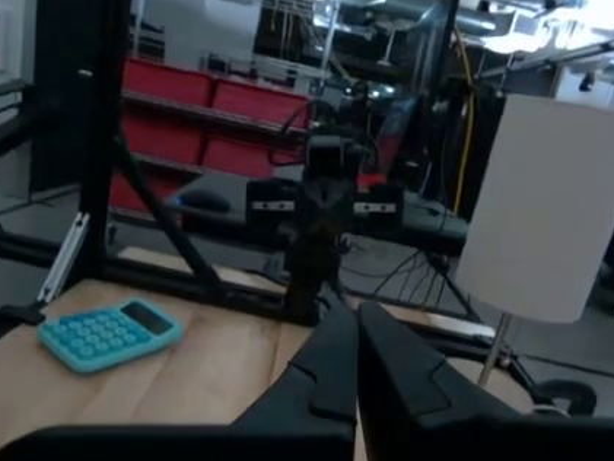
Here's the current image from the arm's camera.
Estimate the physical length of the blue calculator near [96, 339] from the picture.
approximately 15.6 centimetres
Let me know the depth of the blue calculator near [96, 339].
approximately 56.4 centimetres
